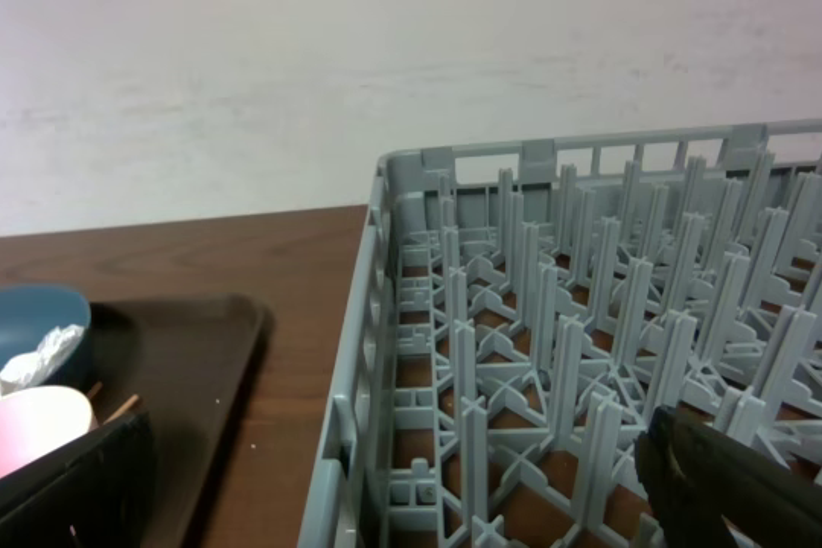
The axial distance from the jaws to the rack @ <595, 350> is 20.7 centimeters.
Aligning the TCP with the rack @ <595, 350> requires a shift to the right.
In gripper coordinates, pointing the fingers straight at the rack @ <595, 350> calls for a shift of 13.5 centimeters to the right and 11.4 centimeters down.
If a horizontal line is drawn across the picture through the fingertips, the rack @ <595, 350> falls above it.
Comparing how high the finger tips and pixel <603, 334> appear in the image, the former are lower.
